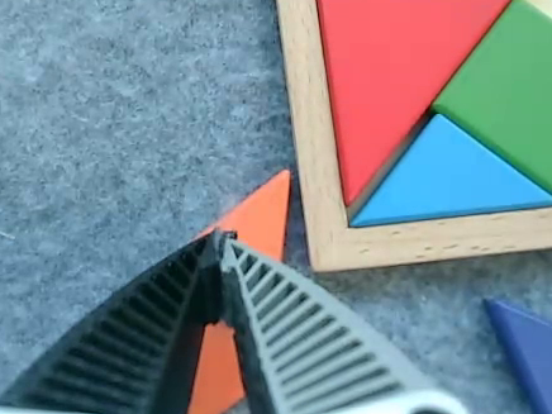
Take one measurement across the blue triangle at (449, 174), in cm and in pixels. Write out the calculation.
Real span ≈ 2.3 cm
Endpoints: (443, 117), (454, 215)
Span in pixels = sqrt((454 - 443)^2 + (215 - 117)^2) = 99 px
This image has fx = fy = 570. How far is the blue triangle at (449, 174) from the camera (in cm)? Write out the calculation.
Distance from the camera = focal length * real span / span in pixels = 570 * 2.3 / 99 = 13.2 cm
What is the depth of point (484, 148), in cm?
13.4
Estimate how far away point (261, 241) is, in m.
0.132
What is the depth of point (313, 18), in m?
0.142
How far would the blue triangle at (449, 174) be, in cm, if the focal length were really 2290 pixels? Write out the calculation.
Distance from the camera = focal length * real span / span in pixels = 2290 * 2.3 / 99 = 53.2 cm
